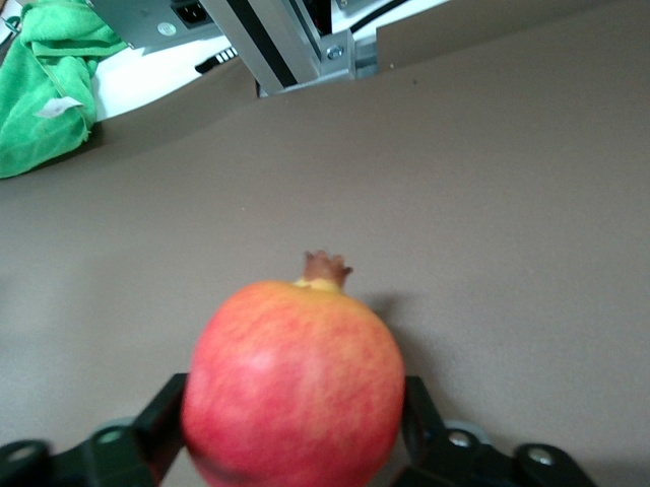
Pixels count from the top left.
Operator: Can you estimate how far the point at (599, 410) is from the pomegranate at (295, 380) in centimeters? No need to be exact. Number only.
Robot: 11
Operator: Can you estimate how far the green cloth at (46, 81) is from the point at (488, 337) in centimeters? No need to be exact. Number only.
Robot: 51
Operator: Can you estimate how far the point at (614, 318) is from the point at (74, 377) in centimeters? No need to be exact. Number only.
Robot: 29
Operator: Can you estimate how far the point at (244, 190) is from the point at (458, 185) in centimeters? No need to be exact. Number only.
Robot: 13
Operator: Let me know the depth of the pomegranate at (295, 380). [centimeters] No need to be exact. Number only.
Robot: 11
